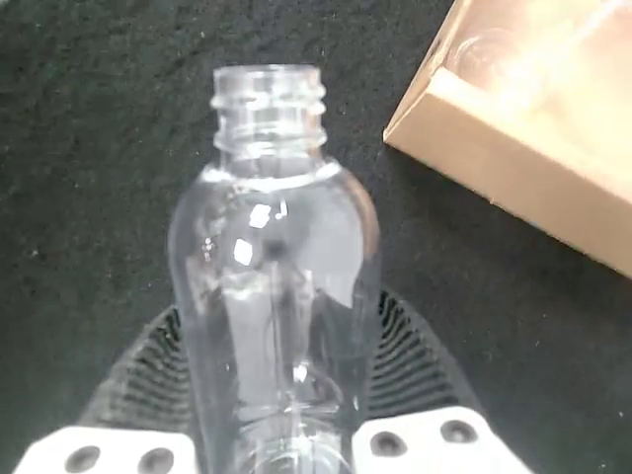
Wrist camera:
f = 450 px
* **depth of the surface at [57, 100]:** 0.174 m
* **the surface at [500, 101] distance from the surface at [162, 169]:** 0.141 m
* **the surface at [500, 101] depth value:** 0.189 m
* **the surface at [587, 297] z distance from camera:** 0.187 m
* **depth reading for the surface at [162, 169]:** 0.174 m
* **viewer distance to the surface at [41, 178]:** 0.171 m
